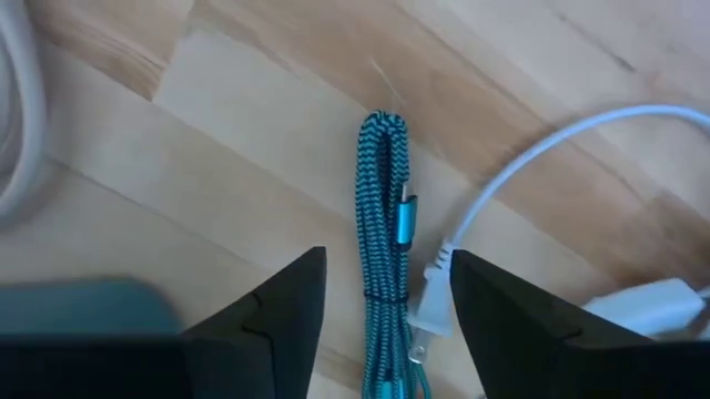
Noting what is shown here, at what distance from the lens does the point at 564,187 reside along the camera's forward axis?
150 millimetres

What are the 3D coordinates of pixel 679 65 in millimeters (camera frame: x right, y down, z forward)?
(118, -49, 131)

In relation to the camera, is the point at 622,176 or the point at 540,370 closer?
the point at 540,370

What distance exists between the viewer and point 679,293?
155mm

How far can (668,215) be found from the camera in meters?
0.154

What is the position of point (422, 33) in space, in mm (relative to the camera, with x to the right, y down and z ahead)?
(24, -59, 128)

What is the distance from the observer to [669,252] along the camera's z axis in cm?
16.2

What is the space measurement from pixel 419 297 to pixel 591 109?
0.332 ft

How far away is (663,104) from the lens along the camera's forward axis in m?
0.135

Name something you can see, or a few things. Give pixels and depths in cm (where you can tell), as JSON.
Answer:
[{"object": "table", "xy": [222, 122], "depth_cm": 14.2}, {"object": "teal braided cable", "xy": [386, 211]}]

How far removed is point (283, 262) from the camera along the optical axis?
0.552ft

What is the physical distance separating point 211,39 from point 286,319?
0.110 meters

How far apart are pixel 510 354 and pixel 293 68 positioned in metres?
0.114

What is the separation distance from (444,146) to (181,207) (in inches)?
4.54

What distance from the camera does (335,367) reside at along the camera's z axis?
0.196 meters

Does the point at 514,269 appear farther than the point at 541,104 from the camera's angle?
Yes

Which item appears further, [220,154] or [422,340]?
[422,340]

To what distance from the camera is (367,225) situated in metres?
0.144
